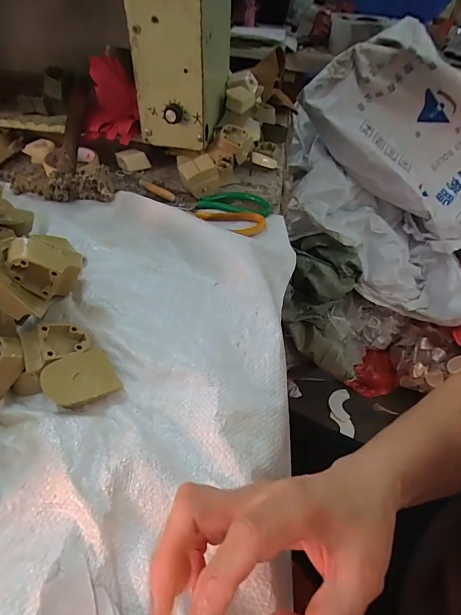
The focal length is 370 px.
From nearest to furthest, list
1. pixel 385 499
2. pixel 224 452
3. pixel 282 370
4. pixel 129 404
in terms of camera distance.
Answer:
pixel 385 499 → pixel 224 452 → pixel 129 404 → pixel 282 370

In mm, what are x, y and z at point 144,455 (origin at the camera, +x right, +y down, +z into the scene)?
(-61, 104, 259)

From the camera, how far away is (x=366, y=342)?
1129 millimetres

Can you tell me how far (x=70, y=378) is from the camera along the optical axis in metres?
0.29

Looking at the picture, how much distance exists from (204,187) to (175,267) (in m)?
0.18

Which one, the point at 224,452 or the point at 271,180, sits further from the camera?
the point at 271,180

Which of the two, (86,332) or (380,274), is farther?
(380,274)

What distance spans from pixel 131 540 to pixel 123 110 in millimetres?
593

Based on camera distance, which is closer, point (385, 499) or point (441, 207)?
point (385, 499)

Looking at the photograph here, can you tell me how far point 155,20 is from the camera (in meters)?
0.48

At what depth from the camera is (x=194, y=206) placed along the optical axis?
1.716 feet

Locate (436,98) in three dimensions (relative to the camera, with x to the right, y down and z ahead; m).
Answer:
(0.577, -0.585, 1.056)

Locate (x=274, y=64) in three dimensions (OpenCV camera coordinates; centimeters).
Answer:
(9.6, -53.2, 82.0)

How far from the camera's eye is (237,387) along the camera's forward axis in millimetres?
312

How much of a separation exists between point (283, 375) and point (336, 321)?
0.73m

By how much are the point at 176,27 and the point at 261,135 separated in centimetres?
24.2

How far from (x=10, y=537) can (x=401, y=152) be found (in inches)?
46.09

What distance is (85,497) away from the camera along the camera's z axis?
0.24m

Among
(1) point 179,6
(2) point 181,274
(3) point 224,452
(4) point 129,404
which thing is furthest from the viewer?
(1) point 179,6

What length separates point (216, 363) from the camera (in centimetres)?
33.0

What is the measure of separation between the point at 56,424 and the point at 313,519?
19.4 cm

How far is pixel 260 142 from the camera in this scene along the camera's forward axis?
669 mm

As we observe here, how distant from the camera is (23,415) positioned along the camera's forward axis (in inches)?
11.15
